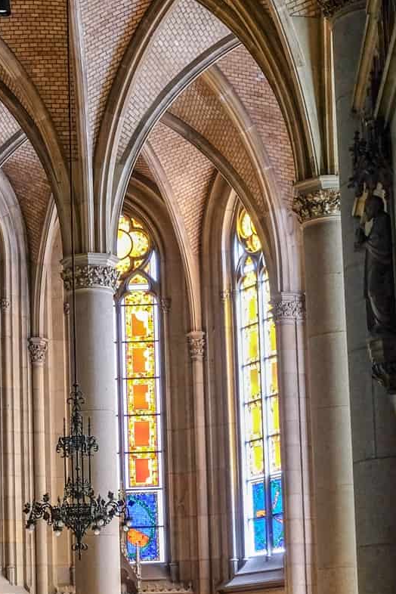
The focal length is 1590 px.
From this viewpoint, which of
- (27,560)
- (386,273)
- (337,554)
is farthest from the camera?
(27,560)

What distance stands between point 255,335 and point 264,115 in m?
5.12

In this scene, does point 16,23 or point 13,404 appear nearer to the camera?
point 16,23

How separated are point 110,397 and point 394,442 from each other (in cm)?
1162

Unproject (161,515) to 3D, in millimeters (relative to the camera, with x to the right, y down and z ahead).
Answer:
(-718, 4288, 31142)

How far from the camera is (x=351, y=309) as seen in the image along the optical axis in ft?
42.3

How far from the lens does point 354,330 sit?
12843 millimetres

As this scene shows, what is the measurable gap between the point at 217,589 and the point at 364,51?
18.8 metres

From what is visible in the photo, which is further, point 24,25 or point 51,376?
point 51,376

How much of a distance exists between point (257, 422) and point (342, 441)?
11.7 metres

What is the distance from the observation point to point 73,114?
955 inches

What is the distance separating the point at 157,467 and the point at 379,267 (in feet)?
67.9

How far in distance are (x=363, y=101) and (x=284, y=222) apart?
15.8 metres

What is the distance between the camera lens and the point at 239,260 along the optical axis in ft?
103

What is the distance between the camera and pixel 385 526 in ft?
40.5

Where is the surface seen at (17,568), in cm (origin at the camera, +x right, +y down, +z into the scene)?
(-340, 510, 2960)

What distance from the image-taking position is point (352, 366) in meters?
12.9

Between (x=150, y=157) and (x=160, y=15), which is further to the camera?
(x=150, y=157)

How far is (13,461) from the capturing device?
30.3 m

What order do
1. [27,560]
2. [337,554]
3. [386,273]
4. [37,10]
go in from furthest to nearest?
[27,560], [37,10], [337,554], [386,273]

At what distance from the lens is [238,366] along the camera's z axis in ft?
102

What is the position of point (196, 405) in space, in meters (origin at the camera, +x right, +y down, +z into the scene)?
(-0.02, 2.12, 30.99)

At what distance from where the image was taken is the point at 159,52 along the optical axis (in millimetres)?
24842
